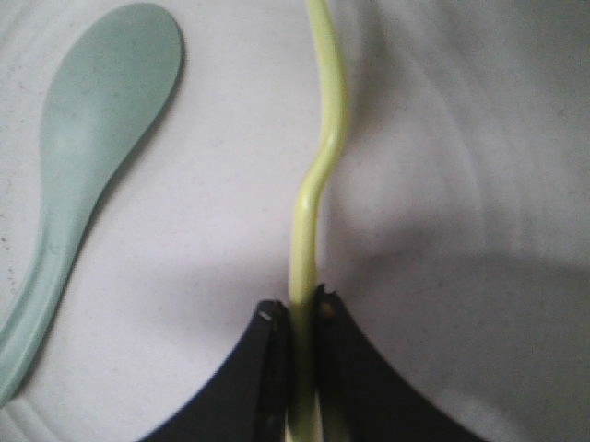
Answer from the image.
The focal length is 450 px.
> From the camera's point of view, is the surface at (479, 90) more than 240 millimetres away? Reply YES or NO.
NO
> distance the surface at (246, 221) and the surface at (479, 90)
77 millimetres
> How much distance separates the camera from the surface at (115, 34)?
139 millimetres
> how far past the surface at (449, 118) is the surface at (108, 321), depth-wise
27 millimetres
> How far is the surface at (354, 64) away from the surface at (108, 321)?
116 millimetres
> Which is farther from the spot the photo was taken from, the surface at (232, 427) or the surface at (246, 221)?
The surface at (246, 221)
> Could you estimate how far the surface at (354, 64) is from the camera?
134 millimetres
